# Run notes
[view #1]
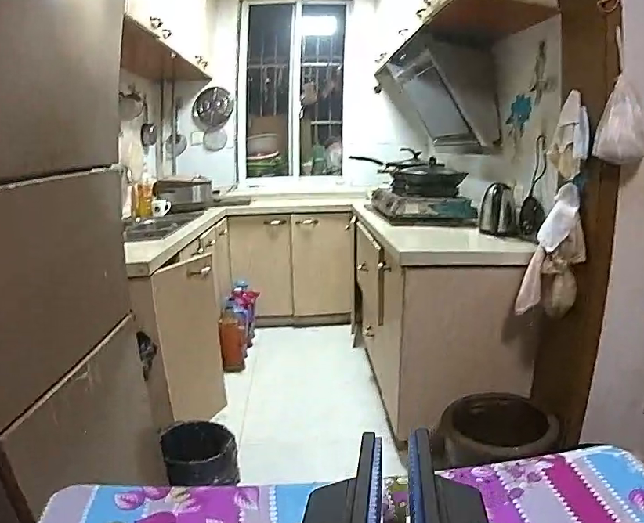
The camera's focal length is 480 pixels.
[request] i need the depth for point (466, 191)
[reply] 2.23 metres
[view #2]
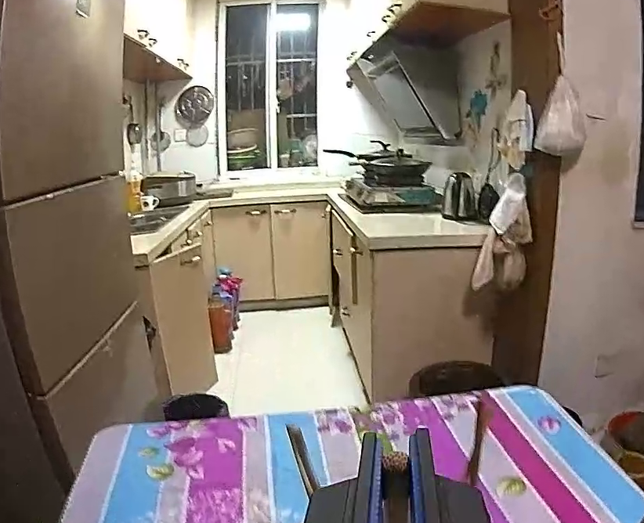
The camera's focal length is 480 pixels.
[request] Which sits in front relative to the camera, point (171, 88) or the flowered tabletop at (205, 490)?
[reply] the flowered tabletop at (205, 490)
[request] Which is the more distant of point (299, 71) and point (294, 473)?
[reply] point (299, 71)
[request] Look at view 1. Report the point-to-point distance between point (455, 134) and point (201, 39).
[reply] 1.63 metres
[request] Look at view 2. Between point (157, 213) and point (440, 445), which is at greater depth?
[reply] point (157, 213)
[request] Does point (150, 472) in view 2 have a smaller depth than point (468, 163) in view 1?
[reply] yes
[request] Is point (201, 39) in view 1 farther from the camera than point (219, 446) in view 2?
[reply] yes
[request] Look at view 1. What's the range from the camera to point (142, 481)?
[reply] 1.04 metres
